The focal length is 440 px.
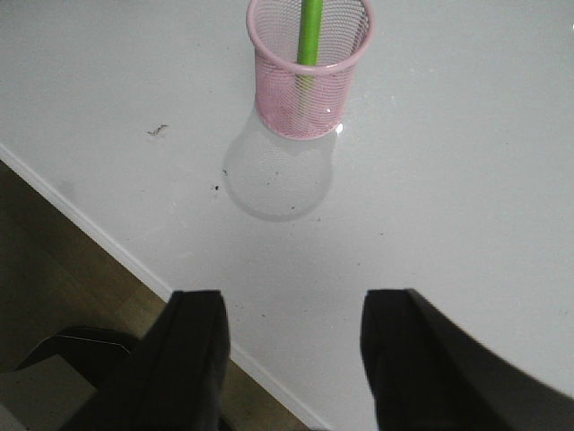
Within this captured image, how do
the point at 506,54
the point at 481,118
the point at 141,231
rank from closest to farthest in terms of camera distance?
1. the point at 141,231
2. the point at 481,118
3. the point at 506,54

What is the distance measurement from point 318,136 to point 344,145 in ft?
0.080

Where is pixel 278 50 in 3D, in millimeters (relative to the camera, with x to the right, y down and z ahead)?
(-5, -133, 383)

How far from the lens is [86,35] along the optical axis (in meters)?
0.417

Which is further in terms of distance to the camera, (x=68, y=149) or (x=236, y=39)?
(x=236, y=39)

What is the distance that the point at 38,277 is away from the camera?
1.030m

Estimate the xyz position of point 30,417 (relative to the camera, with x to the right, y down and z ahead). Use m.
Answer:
(-0.412, 0.345, 0.721)

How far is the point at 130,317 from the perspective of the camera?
1006 mm

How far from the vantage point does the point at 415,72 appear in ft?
1.398

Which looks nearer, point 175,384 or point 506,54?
point 175,384

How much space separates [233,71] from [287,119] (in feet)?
0.289

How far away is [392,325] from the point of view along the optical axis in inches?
3.84

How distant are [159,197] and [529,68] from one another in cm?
37.3

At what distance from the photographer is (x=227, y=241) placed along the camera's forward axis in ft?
1.150

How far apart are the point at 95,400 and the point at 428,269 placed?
1.026 feet

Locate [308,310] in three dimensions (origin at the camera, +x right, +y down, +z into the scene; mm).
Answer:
(19, 79, 334)

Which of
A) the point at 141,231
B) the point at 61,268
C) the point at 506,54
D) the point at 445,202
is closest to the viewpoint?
the point at 141,231

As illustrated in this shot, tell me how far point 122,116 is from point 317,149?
17.3 cm

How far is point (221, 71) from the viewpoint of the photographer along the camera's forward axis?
16.21 inches

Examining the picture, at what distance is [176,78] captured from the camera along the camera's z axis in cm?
40.6

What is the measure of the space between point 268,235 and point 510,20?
0.343 meters

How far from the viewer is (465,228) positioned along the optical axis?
1.208ft

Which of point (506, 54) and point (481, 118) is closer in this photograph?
point (481, 118)
